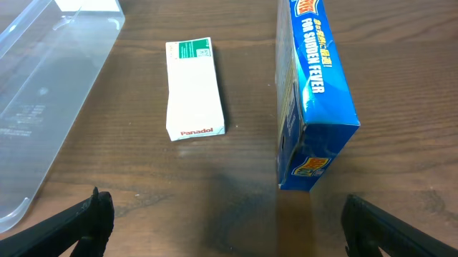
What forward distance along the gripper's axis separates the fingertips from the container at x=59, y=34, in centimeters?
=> 20.6
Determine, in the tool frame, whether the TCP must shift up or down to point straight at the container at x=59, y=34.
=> up
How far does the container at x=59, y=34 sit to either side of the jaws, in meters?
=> left 0.190
